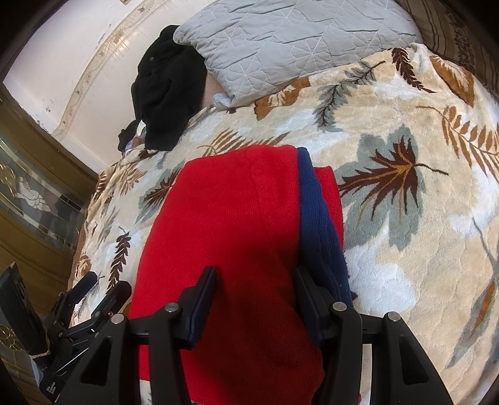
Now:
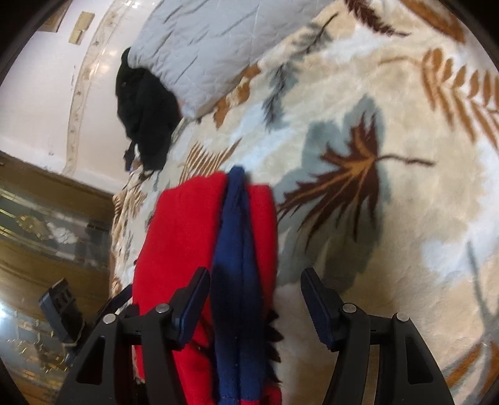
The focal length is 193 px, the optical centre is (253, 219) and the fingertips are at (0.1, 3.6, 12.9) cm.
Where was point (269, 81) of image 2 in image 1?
[320, 94]
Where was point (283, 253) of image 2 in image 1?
[348, 221]
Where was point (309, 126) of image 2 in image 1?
[361, 135]
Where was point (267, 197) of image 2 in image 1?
[331, 178]
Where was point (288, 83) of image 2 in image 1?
[338, 101]
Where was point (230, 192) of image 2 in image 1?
[304, 163]
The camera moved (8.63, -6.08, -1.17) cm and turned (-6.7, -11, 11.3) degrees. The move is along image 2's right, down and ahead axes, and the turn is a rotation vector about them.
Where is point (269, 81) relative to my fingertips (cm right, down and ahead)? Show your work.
Match in image 1: (320, 94)
Lens distortion: too large to triangulate
Depth by eye ≈ 21.7 cm
Right of the camera ≈ 2.3 cm
Down from the camera ≈ -19.4 cm
Offset = (right, down, depth) - fingertips = (2.3, -19.4, 21.7) - (0.1, 3.6, 12.9) = (2.2, -23.0, 8.8) cm
Between the fingers? no
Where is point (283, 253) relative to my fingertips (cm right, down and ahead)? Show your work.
Match in image 1: (348, 221)
Lens distortion: too large to triangulate
Depth by eye ≈ 14.7 cm
Right of the camera = (x - centre x) × depth / focal length = (283 - 253) × 14.7 / 193 = 2.3 cm
Down from the camera = (y - centre y) × depth / focal length = (253 - 219) × 14.7 / 193 = 2.6 cm
Offset = (right, down, depth) - fingertips = (2.3, 2.6, 14.7) - (0.1, 3.6, 12.9) = (2.2, -1.0, 1.8) cm
Between the fingers? no
